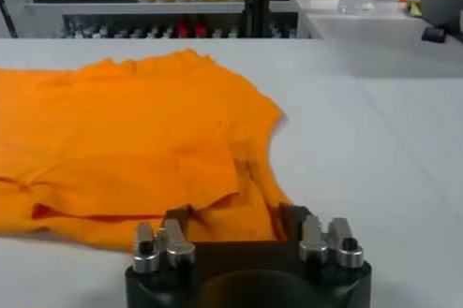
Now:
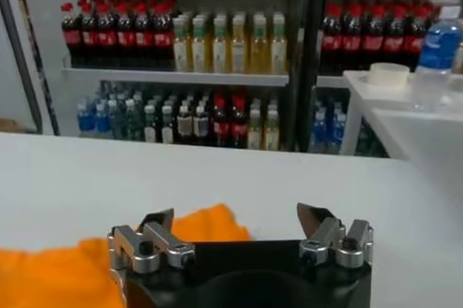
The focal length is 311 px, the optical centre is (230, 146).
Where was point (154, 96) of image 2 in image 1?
[119, 31]
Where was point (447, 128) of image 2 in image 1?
[362, 23]
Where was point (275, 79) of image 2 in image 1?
[232, 5]
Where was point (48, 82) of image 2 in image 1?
[12, 19]
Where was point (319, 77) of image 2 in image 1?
[271, 2]
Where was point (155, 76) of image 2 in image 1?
[118, 7]
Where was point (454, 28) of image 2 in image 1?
out of view
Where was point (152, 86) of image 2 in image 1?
[117, 23]
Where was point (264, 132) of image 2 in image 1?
hidden
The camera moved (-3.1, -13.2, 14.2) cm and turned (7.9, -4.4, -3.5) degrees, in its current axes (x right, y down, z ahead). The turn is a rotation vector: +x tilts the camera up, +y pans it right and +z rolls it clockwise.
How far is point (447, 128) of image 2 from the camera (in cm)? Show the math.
Match in image 1: (362, 23)
Lens distortion: small
Without the rotation = (362, 23) rotated by (-7.9, 4.4, 3.5) degrees = (391, 76)
Disparity in x = 391 − 447 = -56 px
Pixels from centre = 391 − 230 = 161 px
Depth = (focal length × move right − pixels from centre × move ahead) ÷ disparity = (311 × (-3.1) − 161 × 14.2) ÷ (-56) = (-964.1 − 2286.2) ÷ (-56) = -3250.3 ÷ (-56) = 58.0 cm
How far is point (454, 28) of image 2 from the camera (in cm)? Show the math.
Match in image 1: out of view, so can't triangulate
Depth ≈ 59.0 cm
